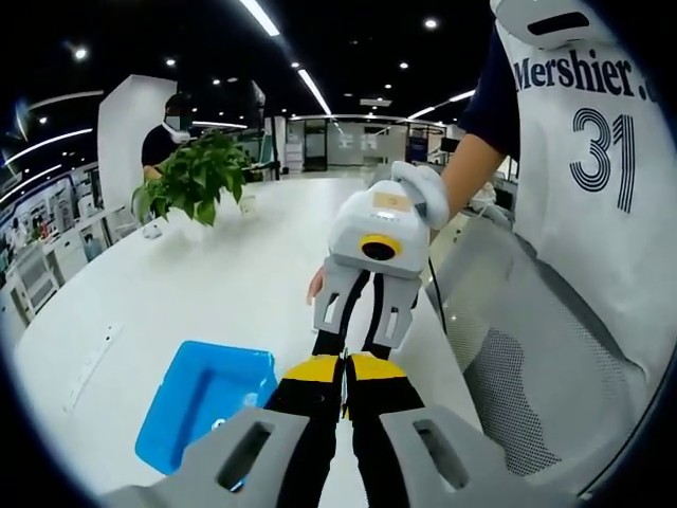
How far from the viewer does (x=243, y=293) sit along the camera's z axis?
0.384 metres

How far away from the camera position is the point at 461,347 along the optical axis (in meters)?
0.289

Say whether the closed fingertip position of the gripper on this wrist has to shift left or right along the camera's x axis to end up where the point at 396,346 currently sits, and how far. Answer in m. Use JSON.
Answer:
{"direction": "right", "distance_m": 0.042}

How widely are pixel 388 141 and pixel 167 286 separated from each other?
226.02 inches

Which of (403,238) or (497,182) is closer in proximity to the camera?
(403,238)

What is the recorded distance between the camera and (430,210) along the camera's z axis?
15.6 cm

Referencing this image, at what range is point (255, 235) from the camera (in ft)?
2.102

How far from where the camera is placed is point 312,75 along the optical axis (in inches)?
123.23

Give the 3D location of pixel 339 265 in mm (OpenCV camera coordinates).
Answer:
(-1, 8, 192)

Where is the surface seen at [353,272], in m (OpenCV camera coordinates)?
(0.012, 0.014, 0.192)

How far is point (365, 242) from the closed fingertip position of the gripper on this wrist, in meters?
0.079

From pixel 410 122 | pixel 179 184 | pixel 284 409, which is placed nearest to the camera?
pixel 284 409

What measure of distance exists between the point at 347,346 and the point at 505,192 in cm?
378.8

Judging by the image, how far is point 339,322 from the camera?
0.177 meters

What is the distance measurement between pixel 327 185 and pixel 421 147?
16.065ft

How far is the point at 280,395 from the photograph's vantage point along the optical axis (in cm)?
7.1

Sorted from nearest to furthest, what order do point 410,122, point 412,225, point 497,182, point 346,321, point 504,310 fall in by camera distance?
point 412,225 < point 346,321 < point 504,310 < point 497,182 < point 410,122

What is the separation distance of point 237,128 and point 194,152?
5.273 m

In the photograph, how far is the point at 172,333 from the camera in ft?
0.892

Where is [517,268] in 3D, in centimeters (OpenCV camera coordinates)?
(25.4, 1.8, 24.2)

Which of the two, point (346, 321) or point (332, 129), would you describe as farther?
point (332, 129)

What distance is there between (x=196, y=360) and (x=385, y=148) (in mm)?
5809

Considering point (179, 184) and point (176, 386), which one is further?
point (179, 184)

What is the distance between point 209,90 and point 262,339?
4.488 m

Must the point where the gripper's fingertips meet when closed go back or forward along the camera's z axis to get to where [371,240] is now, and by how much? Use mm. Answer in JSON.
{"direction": "forward", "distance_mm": 36}

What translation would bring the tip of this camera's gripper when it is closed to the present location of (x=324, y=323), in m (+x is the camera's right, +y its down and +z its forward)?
(-0.016, -0.003, 0.062)

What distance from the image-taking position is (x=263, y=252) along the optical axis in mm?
538
